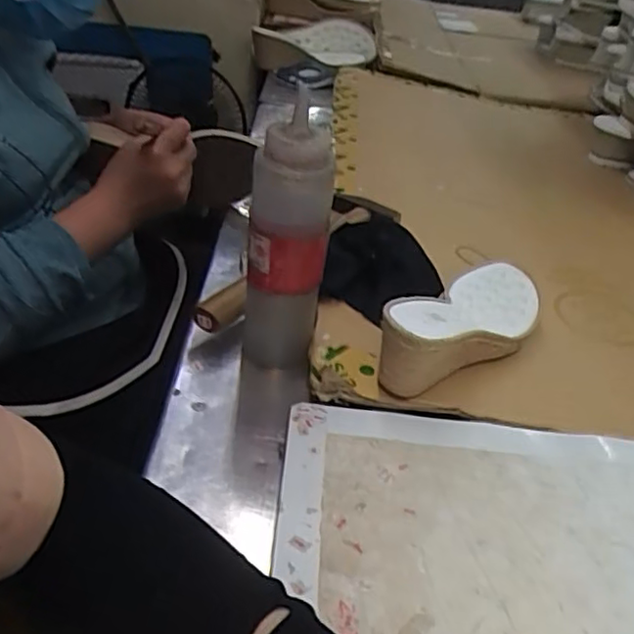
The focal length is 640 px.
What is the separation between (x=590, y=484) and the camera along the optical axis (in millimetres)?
438

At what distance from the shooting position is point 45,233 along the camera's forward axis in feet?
1.924

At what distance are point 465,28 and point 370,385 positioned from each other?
64.39 inches

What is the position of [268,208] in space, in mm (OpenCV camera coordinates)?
(-34, -75, 448)

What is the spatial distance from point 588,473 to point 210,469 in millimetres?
262

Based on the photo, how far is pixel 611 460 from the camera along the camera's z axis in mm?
463

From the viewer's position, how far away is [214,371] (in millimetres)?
526

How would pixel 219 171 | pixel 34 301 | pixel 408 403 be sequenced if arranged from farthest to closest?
pixel 219 171 → pixel 34 301 → pixel 408 403

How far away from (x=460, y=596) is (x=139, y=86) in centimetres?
118.8

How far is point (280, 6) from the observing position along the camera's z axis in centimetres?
137.2

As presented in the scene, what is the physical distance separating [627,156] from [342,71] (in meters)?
0.527

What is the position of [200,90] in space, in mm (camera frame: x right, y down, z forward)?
(-217, -421, 1194)

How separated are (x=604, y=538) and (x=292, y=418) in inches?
8.57

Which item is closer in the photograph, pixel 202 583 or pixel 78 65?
pixel 202 583

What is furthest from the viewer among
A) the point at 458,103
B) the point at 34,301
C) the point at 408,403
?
the point at 458,103

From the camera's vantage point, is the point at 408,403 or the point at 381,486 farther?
the point at 408,403

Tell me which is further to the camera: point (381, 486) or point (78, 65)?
point (78, 65)

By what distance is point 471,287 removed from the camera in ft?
1.977

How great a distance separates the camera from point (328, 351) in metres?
0.524

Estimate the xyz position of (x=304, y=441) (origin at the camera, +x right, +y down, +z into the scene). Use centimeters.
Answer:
(-0.9, 8.7, 44.7)

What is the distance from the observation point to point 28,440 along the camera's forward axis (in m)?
0.323

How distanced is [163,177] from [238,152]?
0.117 metres

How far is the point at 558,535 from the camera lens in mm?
400
